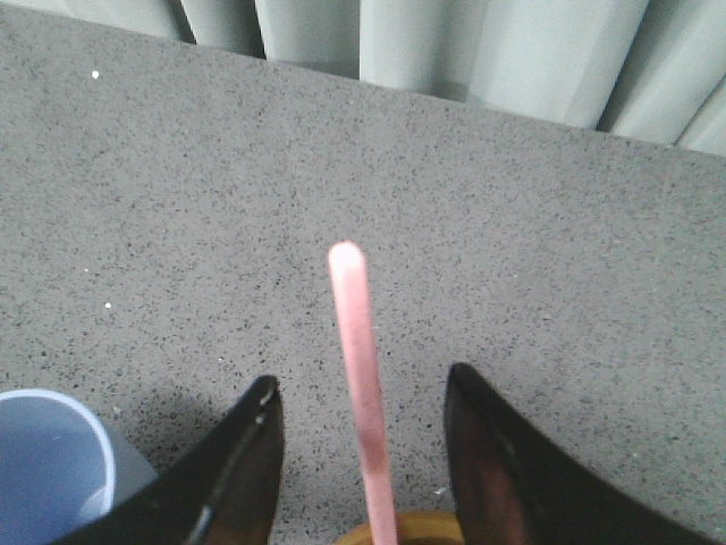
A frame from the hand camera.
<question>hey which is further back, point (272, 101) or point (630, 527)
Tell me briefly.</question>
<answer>Measured from the camera, the farther of point (272, 101) and point (630, 527) is point (272, 101).</answer>
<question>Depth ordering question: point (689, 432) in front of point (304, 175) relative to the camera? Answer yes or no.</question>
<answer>yes</answer>
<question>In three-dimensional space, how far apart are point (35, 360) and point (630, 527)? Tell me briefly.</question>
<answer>Taking depth into account, point (35, 360) and point (630, 527) are 34.0 centimeters apart.</answer>
